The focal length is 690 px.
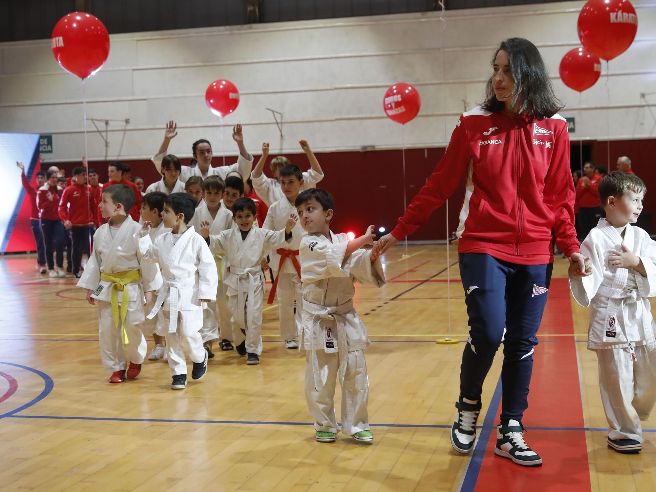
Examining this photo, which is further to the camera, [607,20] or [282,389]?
[607,20]

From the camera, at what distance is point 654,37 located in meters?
14.8

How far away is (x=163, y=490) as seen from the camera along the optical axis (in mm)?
2642

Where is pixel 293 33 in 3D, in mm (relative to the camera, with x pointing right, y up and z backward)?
(-816, 4989, -16242)

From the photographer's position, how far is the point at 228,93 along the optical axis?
1093cm

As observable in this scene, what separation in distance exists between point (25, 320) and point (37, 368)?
247cm

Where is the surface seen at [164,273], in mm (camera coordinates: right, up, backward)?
(-1041, -176, -4380)

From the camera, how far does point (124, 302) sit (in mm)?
4463

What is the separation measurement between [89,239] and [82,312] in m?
3.75

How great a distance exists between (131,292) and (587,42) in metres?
6.46

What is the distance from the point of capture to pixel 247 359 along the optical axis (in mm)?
5115

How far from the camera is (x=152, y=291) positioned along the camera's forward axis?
5.22 metres

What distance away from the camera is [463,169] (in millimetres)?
2793

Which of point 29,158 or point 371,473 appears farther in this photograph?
point 29,158

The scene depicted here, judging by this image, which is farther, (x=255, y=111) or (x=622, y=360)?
(x=255, y=111)

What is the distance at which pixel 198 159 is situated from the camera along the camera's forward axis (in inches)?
235

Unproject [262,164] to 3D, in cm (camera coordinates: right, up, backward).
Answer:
(-57, 71, -600)

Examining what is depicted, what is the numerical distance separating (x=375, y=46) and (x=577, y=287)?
13.8 meters

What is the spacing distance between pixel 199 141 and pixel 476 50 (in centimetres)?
1099

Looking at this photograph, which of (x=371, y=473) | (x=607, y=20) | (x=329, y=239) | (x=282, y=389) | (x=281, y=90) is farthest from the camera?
(x=281, y=90)

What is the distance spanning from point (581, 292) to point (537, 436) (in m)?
0.69

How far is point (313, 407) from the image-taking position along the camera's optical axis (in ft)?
10.4

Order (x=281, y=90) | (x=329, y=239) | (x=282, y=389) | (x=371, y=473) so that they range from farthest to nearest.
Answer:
(x=281, y=90) → (x=282, y=389) → (x=329, y=239) → (x=371, y=473)
